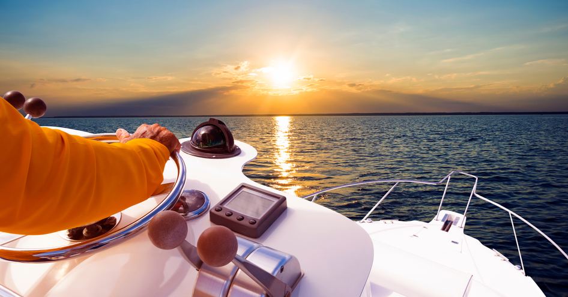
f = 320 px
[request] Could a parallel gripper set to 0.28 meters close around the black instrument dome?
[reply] yes
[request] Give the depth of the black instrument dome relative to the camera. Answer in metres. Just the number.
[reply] 0.985
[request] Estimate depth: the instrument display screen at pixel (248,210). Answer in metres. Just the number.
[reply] 0.556
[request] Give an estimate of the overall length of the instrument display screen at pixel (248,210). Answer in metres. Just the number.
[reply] 0.134
